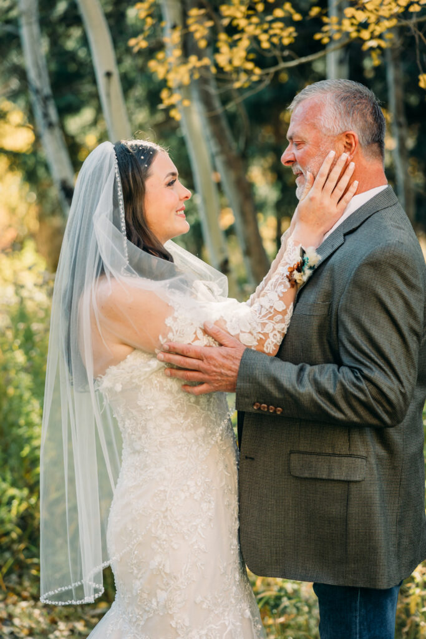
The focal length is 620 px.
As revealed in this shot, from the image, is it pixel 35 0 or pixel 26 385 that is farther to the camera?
pixel 35 0

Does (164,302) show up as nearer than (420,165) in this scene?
Yes

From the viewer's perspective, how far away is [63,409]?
2771mm

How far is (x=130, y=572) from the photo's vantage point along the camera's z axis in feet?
8.23

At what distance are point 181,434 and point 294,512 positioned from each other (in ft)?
1.76

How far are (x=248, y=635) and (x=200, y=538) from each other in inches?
17.7

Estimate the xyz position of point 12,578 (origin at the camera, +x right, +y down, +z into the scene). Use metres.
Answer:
(-1.46, 1.88, 4.55)

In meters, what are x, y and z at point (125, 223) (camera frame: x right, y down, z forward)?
(-0.37, -0.41, 2.64)

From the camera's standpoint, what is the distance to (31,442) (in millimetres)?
4805

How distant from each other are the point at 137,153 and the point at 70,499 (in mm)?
2048

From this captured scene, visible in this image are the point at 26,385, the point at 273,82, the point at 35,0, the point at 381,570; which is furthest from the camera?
the point at 273,82

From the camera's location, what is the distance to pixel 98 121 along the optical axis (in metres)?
10.4

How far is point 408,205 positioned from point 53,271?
5568mm

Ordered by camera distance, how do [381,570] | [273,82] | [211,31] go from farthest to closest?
[273,82] → [211,31] → [381,570]

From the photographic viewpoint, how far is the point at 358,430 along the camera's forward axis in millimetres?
2264

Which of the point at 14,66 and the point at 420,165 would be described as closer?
the point at 14,66

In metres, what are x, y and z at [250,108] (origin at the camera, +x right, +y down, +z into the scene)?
(0.61, -3.42, 10.11)

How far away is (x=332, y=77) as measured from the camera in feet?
17.4

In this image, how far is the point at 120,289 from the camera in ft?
8.00

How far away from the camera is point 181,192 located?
278 cm

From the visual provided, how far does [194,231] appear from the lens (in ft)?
35.8

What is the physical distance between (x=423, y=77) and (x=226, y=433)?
2.40 meters

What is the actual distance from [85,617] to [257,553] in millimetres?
2348
